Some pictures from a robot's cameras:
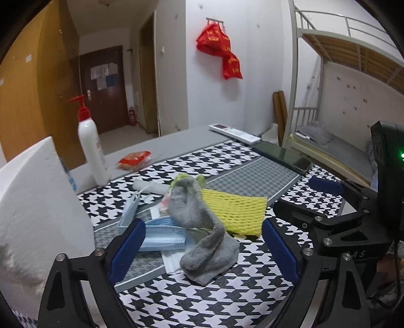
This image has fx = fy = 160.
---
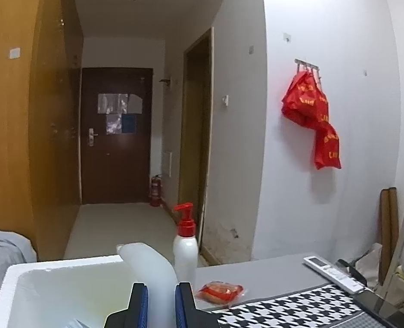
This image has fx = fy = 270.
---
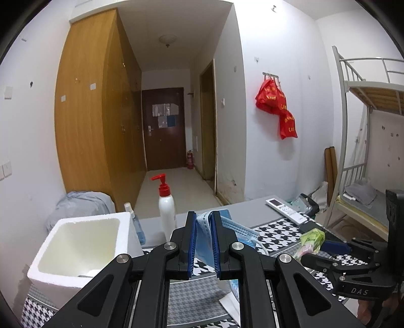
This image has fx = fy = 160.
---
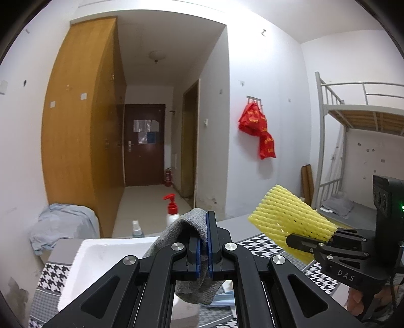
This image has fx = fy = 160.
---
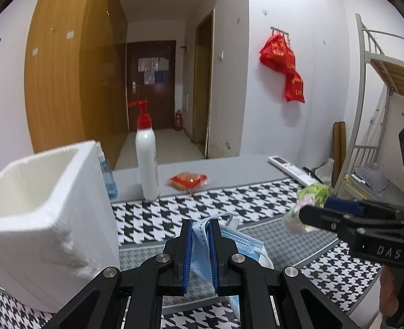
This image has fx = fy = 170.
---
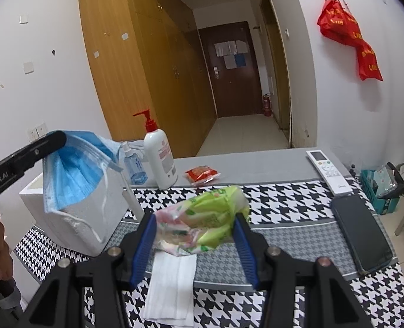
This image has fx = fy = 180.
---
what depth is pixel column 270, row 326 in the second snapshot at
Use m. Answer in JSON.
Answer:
{"result_m": 0.395}
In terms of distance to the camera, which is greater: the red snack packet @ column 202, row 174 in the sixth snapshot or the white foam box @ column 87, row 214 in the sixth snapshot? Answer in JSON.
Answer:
{"result": "red snack packet"}
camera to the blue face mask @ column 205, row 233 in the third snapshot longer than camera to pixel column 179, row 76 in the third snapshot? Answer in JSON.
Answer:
{"result": false}
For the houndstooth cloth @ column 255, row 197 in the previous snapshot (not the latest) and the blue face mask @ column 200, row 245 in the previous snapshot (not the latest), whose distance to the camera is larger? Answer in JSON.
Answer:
{"result": "houndstooth cloth"}
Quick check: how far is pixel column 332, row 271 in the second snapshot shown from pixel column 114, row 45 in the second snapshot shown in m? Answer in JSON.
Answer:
{"result_m": 3.978}
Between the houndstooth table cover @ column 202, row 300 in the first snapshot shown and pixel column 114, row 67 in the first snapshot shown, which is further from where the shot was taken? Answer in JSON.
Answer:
{"result": "pixel column 114, row 67 in the first snapshot shown"}
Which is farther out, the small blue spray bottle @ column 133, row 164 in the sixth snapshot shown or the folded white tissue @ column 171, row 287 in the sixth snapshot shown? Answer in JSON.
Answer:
{"result": "small blue spray bottle"}
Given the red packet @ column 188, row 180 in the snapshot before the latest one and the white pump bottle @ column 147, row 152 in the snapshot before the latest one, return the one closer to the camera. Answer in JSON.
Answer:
{"result": "white pump bottle"}
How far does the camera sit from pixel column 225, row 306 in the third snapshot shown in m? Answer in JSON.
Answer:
{"result_m": 0.212}
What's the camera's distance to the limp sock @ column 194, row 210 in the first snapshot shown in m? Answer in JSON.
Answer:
{"result_m": 0.158}
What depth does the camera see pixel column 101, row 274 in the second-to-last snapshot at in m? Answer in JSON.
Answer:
{"result_m": 0.057}
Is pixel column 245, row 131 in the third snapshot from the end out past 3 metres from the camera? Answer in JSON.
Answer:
{"result": false}
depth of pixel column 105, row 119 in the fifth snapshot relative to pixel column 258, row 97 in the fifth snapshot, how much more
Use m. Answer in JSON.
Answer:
{"result_m": 0.479}
